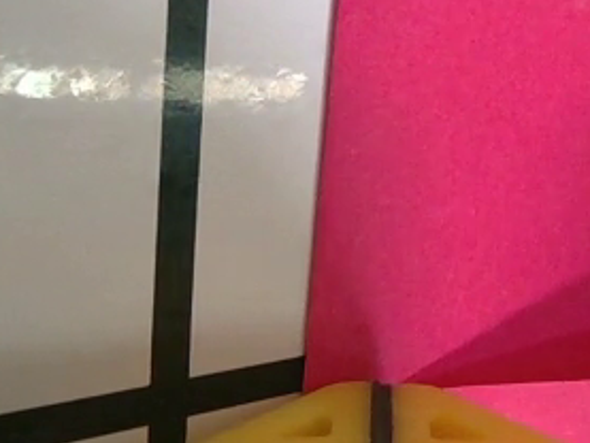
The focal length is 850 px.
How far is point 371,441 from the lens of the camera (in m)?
0.079

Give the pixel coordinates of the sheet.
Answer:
[586,30]

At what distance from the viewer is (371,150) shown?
9.1 centimetres

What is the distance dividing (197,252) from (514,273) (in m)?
0.044

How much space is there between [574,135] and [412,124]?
28mm

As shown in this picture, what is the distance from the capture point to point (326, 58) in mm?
86

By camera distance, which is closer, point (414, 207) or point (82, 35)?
point (82, 35)

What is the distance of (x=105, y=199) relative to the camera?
7.7 centimetres

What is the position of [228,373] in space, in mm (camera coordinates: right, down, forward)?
(-6, 15, 88)

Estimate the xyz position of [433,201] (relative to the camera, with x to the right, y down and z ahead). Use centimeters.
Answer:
(1.6, -0.2, 9.7)

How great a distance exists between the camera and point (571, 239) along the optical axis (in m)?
0.111

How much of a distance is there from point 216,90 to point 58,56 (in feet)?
0.049

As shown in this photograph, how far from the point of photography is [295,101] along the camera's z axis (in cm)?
8.5

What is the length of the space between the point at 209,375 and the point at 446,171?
3.5cm

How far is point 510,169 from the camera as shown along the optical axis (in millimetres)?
102

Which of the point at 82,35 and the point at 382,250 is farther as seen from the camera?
the point at 382,250

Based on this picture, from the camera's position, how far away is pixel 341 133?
0.089 metres
